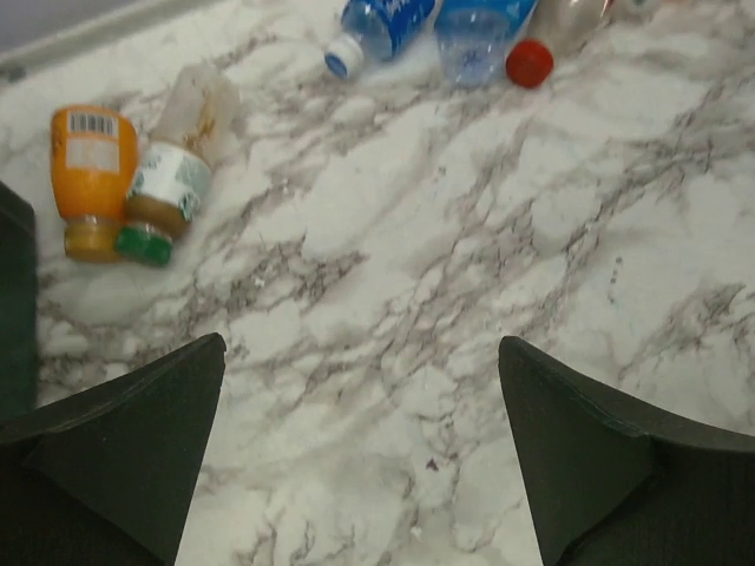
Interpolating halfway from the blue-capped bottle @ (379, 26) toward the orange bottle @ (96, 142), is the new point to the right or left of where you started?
left
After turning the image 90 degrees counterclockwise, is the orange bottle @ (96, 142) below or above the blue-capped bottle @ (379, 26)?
below
